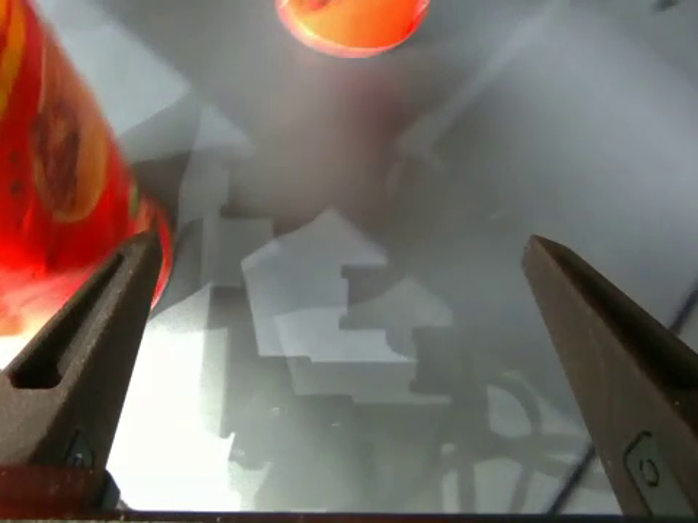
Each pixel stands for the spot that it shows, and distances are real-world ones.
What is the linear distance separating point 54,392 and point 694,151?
0.798 feet

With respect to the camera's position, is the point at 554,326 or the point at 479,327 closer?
the point at 554,326

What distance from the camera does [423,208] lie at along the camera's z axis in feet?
0.601

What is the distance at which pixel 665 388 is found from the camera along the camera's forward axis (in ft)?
0.257

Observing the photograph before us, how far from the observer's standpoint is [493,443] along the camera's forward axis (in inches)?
6.30

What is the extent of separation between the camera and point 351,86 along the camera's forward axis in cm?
19.7

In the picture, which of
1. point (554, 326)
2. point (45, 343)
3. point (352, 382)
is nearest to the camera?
point (45, 343)

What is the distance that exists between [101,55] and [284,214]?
10.4 cm

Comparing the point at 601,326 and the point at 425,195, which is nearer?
the point at 601,326

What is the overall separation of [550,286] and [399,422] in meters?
0.073

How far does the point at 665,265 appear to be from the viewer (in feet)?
0.621

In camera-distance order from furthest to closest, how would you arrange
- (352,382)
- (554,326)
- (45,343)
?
(352,382), (554,326), (45,343)

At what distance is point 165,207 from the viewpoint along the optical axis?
17.1cm

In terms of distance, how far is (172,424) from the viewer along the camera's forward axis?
150 mm

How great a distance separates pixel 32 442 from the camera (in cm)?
6.2

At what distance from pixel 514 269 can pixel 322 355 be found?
0.078m

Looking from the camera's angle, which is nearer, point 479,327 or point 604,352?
point 604,352

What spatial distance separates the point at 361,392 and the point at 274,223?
6.8 cm

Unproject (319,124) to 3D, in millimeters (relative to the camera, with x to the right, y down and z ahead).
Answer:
(-12, -55, 189)

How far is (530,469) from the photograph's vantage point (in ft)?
0.522

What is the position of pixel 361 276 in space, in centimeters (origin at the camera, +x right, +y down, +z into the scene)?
(0.4, 0.5, 17.2)

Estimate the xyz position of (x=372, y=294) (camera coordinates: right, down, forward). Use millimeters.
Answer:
(8, 12, 170)
